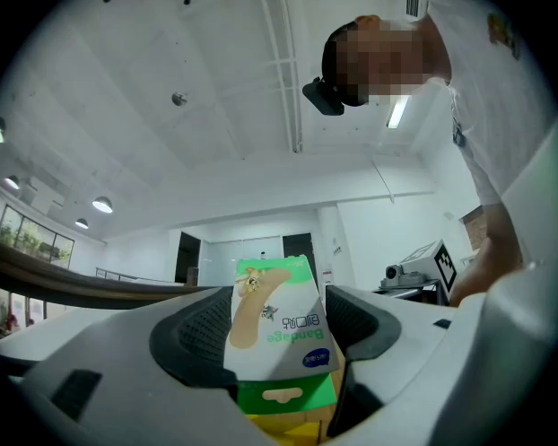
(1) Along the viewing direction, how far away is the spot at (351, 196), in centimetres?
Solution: Estimated at 240.3 centimetres.
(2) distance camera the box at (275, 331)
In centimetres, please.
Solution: About 7.5 centimetres from the camera.
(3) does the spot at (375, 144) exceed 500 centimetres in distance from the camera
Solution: No.
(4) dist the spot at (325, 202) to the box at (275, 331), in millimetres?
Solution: Roughly 2566 millimetres.
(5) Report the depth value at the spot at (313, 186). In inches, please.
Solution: 101.8 inches.
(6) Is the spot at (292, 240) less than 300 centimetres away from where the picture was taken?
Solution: No.
